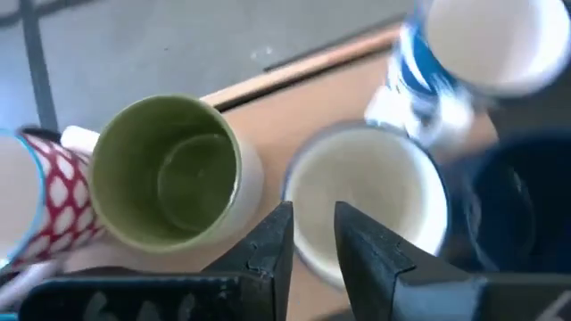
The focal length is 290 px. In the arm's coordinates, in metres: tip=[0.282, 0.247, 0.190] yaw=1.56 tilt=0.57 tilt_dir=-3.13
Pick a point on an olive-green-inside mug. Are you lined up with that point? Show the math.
Olive-green-inside mug: at (165, 174)
Where the gripper would land: (303, 222)
Offset right in the picture ≈ -0.118 m
Offset up in the picture ≈ 0.040 m
Picture right, in the arm's axes = (cos(yaw), sin(yaw)) = (cos(1.56), sin(1.56)) = (0.011, 1.000)
Picture up, in the arm's axes = (-sin(yaw), cos(yaw)) = (-1.000, 0.011)
Move = offset right * picture right + offset up * picture up = -0.118 * (0.011, 1.000) + 0.040 * (-1.000, 0.011) = (-0.041, -0.118) m
Goal = tip + move = (0.282, 0.247) + (-0.041, -0.118) = (0.241, 0.129) m
Length of the move = sqrt((-0.041)^2 + (-0.118)^2) = 0.125 m
Lined up (within 0.02 m)? 0.125 >= 0.02, so no
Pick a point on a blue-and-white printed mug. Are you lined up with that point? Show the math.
Blue-and-white printed mug: at (464, 62)
Where the gripper would land: (303, 222)
Offset right in the picture ≈ 0.086 m
Offset up in the picture ≈ 0.083 m
Picture right, in the arm's axes = (cos(yaw), sin(yaw)) = (cos(1.56), sin(1.56)) = (0.011, 1.000)
Picture up, in the arm's axes = (-sin(yaw), cos(yaw)) = (-1.000, 0.011)
Move = offset right * picture right + offset up * picture up = 0.086 * (0.011, 1.000) + 0.083 * (-1.000, 0.011) = (-0.082, 0.087) m
Goal = tip + move = (0.282, 0.247) + (-0.082, 0.087) = (0.200, 0.334) m
Length of the move = sqrt((-0.082)^2 + 0.087^2) = 0.120 m
Lined up (within 0.02 m)? 0.120 >= 0.02, so no
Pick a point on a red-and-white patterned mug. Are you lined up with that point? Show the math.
Red-and-white patterned mug: at (36, 205)
Where the gripper would land: (303, 222)
Offset right in the picture ≈ -0.150 m
Offset up in the picture ≈ 0.006 m
Picture right, in the arm's axes = (cos(yaw), sin(yaw)) = (cos(1.56), sin(1.56)) = (0.011, 1.000)
Picture up, in the arm's axes = (-sin(yaw), cos(yaw)) = (-1.000, 0.011)
Move = offset right * picture right + offset up * picture up = -0.150 * (0.011, 1.000) + 0.006 * (-1.000, 0.011) = (-0.008, -0.150) m
Goal = tip + move = (0.282, 0.247) + (-0.008, -0.150) = (0.274, 0.097) m
Length of the move = sqrt((-0.008)^2 + (-0.150)^2) = 0.150 m
Lined up (within 0.02 m)? 0.150 >= 0.02, so no
